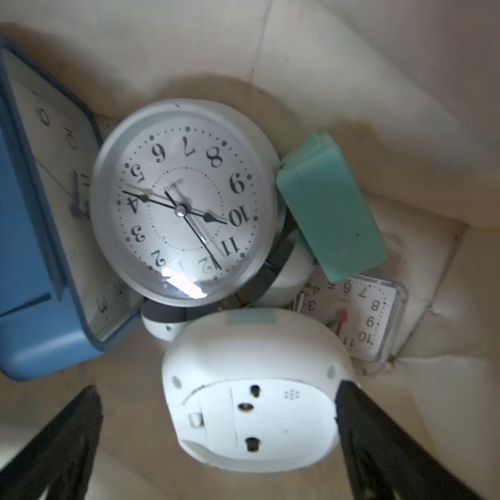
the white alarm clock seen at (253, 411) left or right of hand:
right
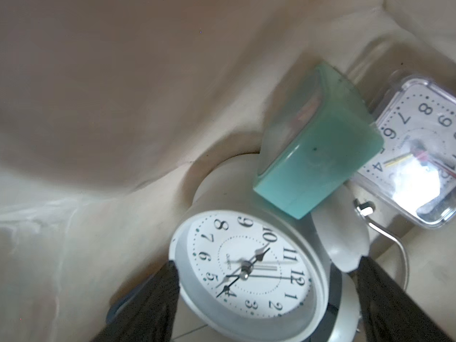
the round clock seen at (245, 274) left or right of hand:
left
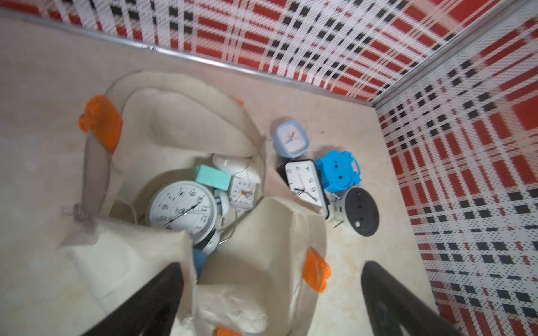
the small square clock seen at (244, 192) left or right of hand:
left
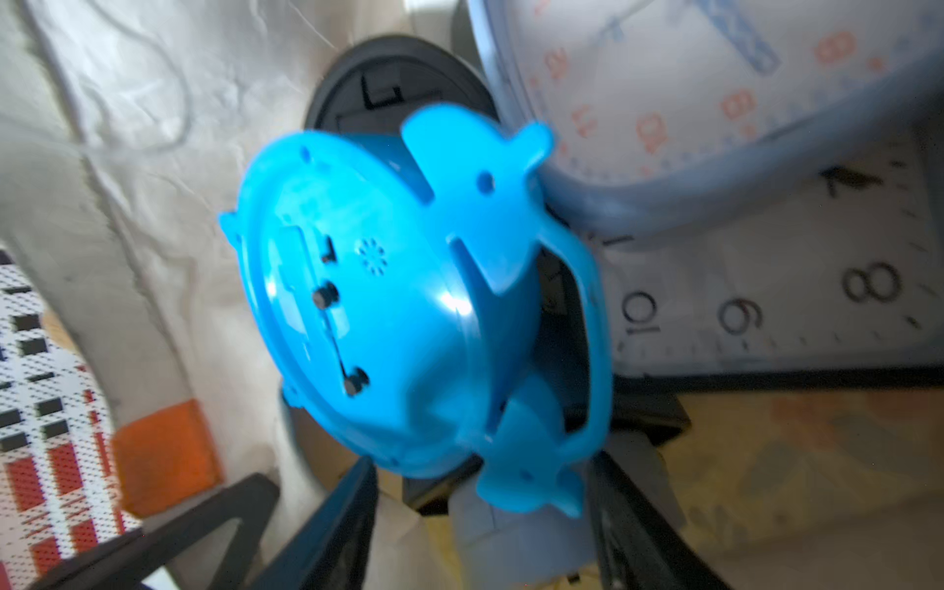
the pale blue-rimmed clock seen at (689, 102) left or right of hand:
right
